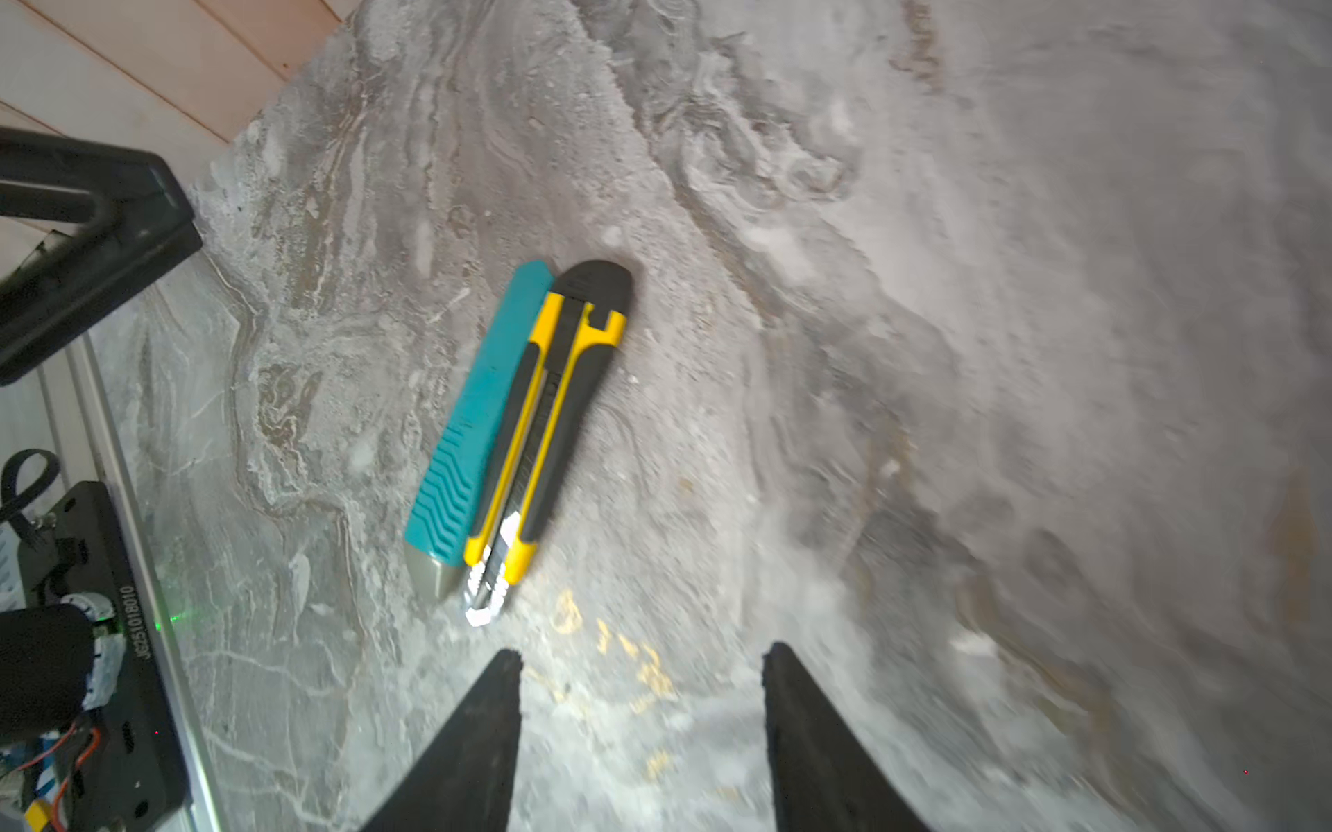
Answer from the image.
For the longest reach from an image edge to the teal tool handle, should the arm enter from the left or right edge?
Answer: right
If you counted objects on each side of the photo's vertical midline, which side's count, left or right, would leave out the teal tool handle?
Answer: right
